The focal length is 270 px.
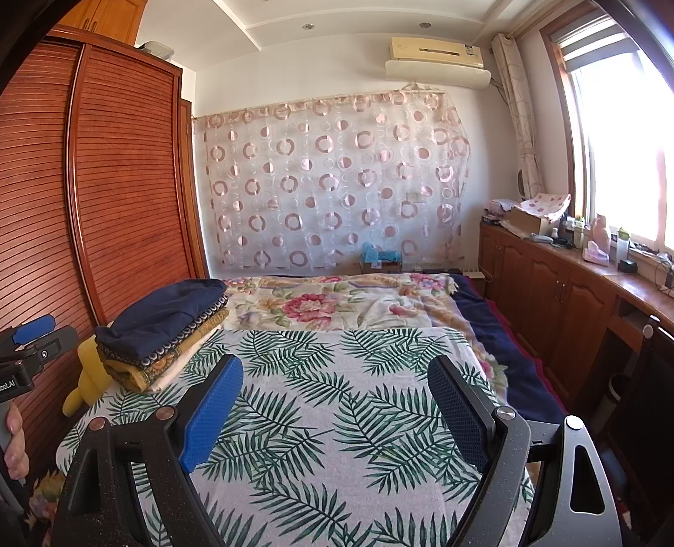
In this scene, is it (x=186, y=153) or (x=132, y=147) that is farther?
(x=186, y=153)

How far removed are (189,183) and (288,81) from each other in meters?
1.247

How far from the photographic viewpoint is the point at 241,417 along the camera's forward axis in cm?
32.5

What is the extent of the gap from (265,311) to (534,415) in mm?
1091

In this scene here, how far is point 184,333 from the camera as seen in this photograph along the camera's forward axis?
1.526ft

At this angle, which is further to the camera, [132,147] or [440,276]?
[440,276]

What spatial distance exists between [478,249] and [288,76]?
6.980 ft

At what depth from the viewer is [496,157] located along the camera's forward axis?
1.793 m

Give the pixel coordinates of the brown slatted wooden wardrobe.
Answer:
(98, 186)

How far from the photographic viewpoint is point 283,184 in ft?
6.734

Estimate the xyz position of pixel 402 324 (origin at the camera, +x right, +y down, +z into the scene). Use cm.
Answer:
(24.9, 19.4, 100.1)

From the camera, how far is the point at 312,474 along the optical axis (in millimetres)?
238

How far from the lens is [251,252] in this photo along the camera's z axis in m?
2.247

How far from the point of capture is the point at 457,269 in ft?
6.674

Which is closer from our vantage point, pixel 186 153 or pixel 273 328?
pixel 273 328

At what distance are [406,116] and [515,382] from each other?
6.291 ft

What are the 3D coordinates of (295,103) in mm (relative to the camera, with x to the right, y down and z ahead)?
(-332, -1360, 1842)

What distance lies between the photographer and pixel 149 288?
1.001 meters
